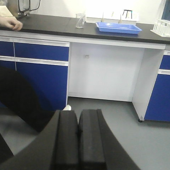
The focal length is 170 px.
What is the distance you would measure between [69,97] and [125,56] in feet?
2.262

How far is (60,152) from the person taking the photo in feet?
0.259

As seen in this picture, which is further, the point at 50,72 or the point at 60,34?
the point at 50,72

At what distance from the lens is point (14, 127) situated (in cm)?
135.2

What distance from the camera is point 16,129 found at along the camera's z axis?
1339 millimetres

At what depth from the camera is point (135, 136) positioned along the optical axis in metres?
1.419

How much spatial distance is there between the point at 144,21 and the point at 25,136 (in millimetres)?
1552

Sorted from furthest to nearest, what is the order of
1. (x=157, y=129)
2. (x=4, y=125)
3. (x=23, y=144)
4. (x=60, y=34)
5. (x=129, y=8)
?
(x=129, y=8)
(x=157, y=129)
(x=4, y=125)
(x=23, y=144)
(x=60, y=34)

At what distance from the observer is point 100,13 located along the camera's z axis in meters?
1.528

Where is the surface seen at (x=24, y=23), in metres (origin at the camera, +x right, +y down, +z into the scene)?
(-0.457, -0.466, 1.280)

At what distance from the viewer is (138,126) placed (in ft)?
5.018

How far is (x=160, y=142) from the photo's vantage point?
4.525 feet

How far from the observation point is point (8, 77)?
41.22 inches

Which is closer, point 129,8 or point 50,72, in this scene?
point 50,72

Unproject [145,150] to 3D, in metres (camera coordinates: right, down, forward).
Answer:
(0.431, 0.472, 1.299)

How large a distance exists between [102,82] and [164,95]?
56.4 centimetres

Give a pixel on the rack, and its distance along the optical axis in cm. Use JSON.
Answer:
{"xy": [163, 28], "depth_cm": 127.3}

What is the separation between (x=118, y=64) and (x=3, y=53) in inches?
38.66
